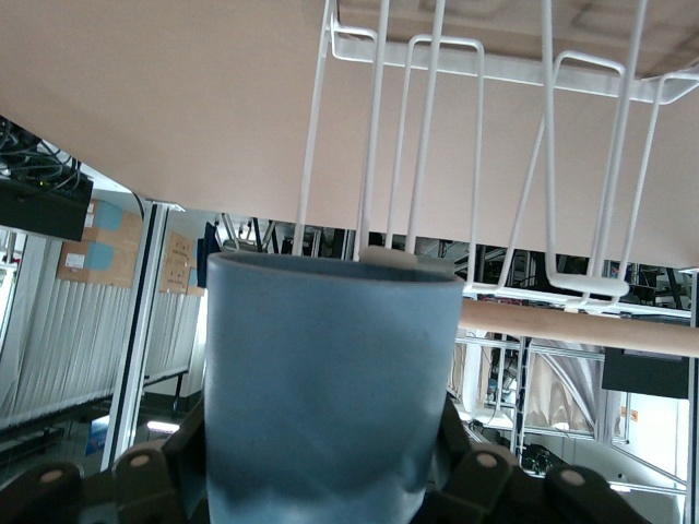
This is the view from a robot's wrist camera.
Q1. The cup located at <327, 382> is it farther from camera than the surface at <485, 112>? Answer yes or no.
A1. no

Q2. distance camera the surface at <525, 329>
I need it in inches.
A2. Looks like 7.5 inches.

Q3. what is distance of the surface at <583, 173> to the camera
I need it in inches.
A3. Roughly 17.4 inches from the viewpoint.

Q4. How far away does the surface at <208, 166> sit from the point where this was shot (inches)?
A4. It's roughly 23.0 inches from the lens.

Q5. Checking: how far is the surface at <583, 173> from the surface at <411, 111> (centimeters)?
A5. 21.2 centimeters or so.

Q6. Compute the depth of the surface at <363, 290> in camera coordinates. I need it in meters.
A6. That's 0.095 meters.

